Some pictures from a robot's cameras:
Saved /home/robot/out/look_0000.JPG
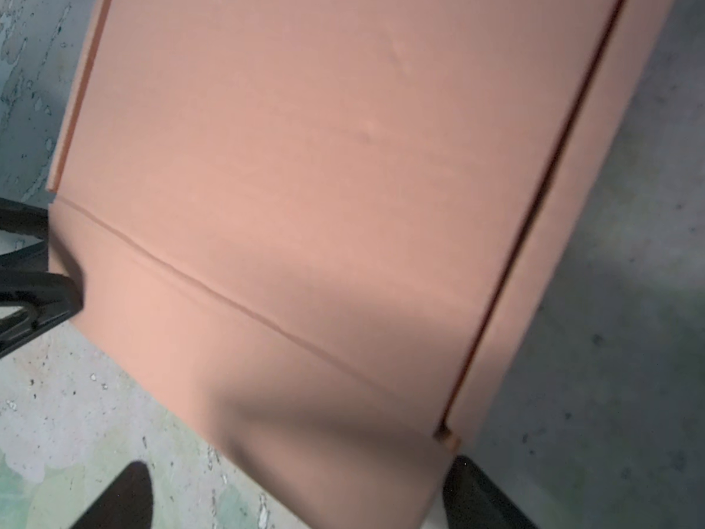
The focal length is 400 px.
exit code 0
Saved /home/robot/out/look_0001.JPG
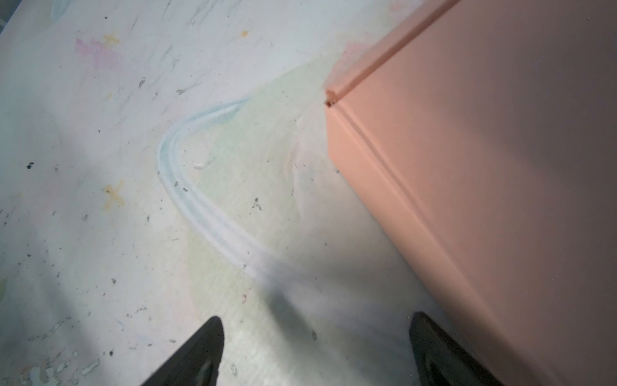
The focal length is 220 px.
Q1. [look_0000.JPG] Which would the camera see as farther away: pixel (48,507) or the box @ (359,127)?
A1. pixel (48,507)

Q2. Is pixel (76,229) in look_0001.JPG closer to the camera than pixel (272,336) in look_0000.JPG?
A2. no

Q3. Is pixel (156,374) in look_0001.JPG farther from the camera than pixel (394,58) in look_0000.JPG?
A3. no

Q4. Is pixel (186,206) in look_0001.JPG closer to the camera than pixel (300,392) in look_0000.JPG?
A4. no

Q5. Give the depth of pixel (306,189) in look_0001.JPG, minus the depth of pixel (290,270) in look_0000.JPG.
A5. 1 inch

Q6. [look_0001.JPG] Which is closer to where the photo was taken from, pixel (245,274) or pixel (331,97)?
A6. pixel (331,97)

